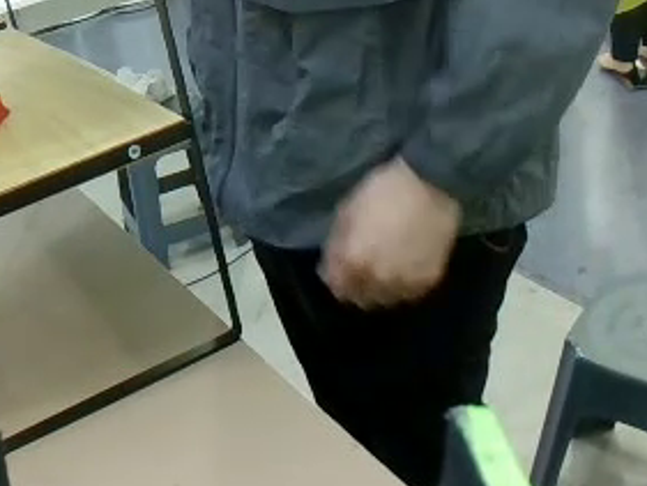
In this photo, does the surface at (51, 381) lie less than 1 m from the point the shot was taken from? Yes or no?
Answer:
Yes.
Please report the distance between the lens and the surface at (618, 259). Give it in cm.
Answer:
198.8 cm.
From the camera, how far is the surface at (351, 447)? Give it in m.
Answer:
0.456 m.
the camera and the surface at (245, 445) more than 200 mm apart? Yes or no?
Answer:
Yes.
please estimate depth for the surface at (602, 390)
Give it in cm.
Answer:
114.1 cm.
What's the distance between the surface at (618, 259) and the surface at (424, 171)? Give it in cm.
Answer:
159.5 cm.
